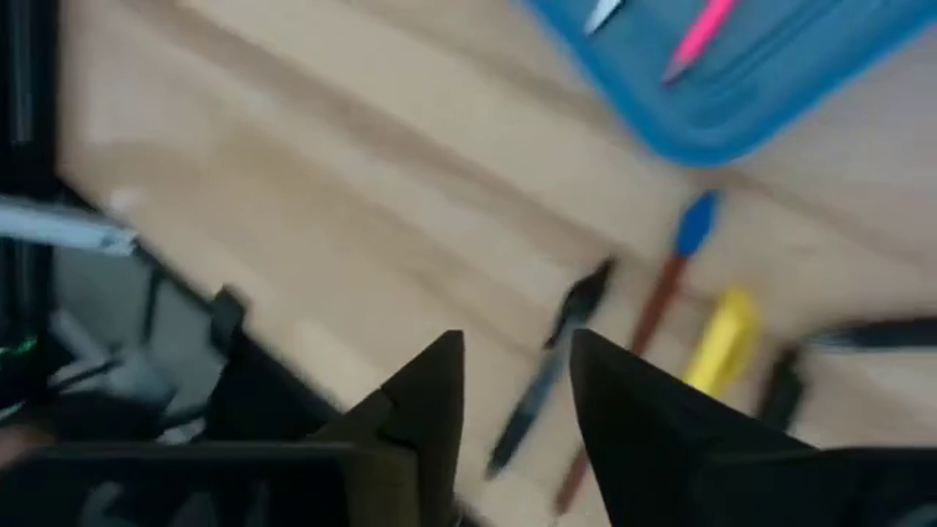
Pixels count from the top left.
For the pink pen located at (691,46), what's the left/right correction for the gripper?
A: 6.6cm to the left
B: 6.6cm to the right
B
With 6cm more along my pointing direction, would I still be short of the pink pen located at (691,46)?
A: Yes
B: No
A
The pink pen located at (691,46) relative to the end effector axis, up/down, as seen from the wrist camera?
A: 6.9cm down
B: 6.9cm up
B
